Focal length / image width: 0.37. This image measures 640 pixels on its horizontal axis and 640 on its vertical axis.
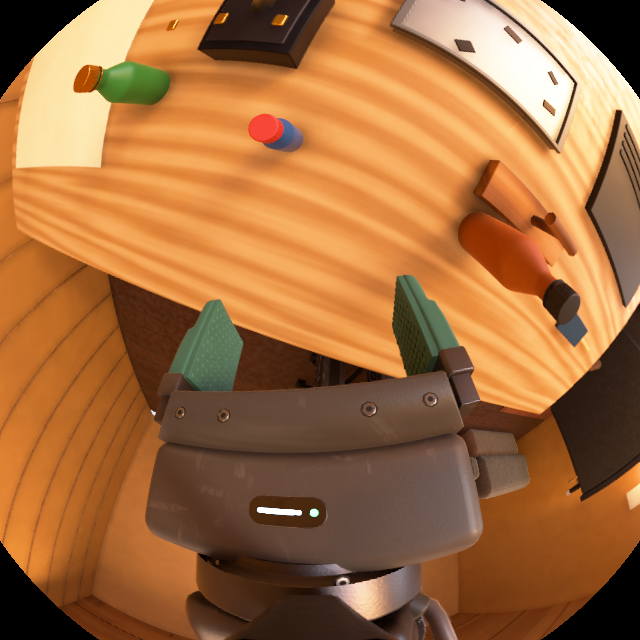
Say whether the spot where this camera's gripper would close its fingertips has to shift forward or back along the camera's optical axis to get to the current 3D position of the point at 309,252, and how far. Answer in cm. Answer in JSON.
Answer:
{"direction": "forward", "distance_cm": 16.4}

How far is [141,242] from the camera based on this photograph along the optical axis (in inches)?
11.52

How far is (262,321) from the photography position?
1.220 feet

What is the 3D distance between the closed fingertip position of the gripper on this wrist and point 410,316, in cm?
5.7

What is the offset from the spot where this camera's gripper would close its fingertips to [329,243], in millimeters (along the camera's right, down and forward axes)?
(18, -93, 154)

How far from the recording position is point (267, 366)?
1577 millimetres

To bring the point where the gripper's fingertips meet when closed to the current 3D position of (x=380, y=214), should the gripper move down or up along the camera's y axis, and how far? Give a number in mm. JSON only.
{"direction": "up", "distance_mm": 123}

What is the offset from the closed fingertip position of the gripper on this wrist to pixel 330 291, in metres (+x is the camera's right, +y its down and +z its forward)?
(0.020, -0.036, 0.197)

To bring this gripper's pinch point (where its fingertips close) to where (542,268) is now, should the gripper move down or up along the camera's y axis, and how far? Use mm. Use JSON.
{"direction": "up", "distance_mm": 40}

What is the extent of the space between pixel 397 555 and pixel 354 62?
1.153ft

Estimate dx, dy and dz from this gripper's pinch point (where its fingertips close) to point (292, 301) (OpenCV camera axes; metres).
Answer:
(-0.035, -0.023, 0.213)

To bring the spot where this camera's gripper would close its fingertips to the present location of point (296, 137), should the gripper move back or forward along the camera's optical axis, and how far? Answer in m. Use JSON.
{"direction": "forward", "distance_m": 0.043}

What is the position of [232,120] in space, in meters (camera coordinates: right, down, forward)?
(-0.103, -0.235, 0.192)

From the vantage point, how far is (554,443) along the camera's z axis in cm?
176.6

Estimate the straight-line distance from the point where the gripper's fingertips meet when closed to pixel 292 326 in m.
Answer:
0.245

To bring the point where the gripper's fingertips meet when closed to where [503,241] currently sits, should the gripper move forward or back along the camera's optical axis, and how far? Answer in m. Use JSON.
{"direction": "forward", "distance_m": 0.036}

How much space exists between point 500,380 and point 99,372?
96.36 inches

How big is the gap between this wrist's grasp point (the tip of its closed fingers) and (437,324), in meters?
0.070

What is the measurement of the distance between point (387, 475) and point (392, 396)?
0.023 m

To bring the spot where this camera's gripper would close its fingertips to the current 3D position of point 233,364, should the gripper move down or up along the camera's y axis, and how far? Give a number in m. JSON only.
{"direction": "down", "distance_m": 0.030}
